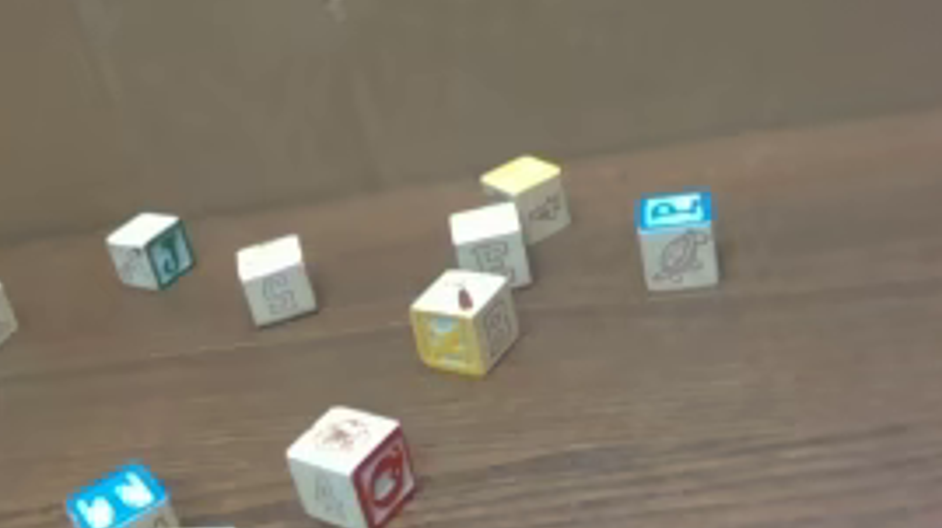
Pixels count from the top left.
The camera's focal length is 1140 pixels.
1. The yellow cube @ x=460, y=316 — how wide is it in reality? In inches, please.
1.6 in.
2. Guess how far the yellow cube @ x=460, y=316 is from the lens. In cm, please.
44.9 cm.
